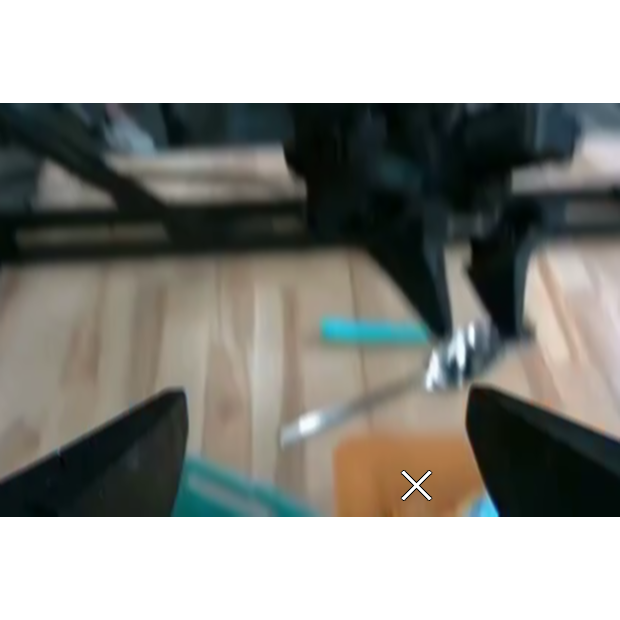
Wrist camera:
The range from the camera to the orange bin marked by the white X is 37.8 cm.
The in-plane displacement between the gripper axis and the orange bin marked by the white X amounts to 8.4 cm right and 18.7 cm down.
